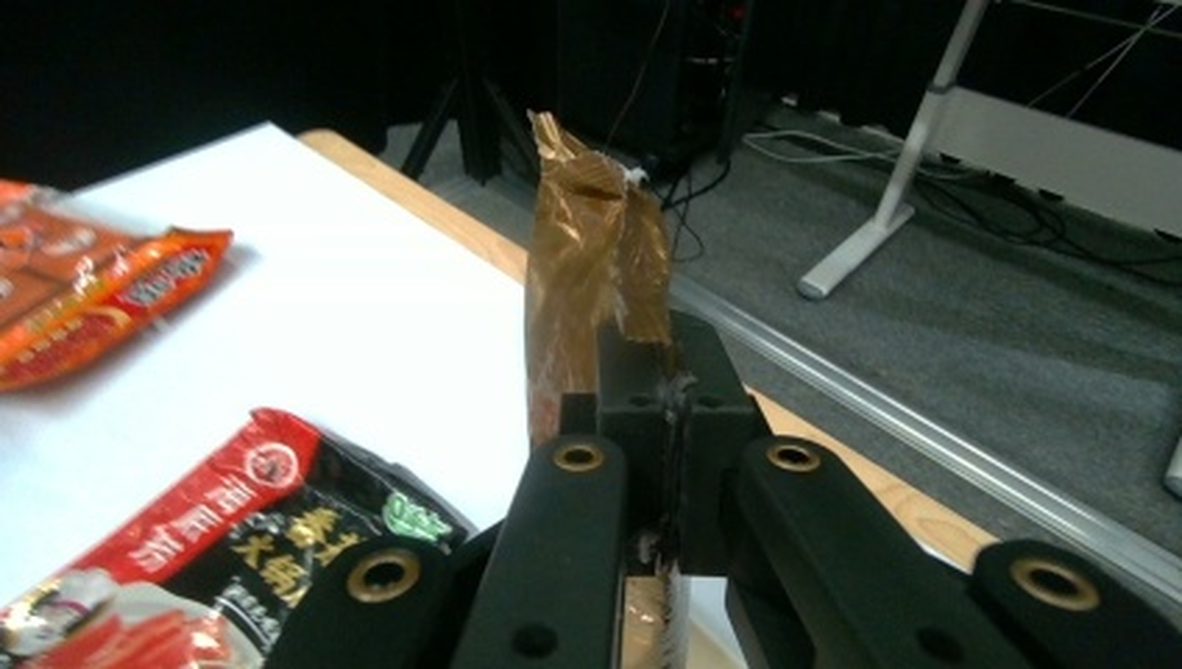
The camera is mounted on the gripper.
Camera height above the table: 32.2 cm.
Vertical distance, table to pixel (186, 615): 3.1 cm.
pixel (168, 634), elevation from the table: 3.3 cm.
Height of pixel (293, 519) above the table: 1.6 cm.
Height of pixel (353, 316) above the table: 0.0 cm.
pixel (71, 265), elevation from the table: 1.8 cm.
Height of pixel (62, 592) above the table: 2.9 cm.
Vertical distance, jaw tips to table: 23.7 cm.
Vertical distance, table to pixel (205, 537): 2.3 cm.
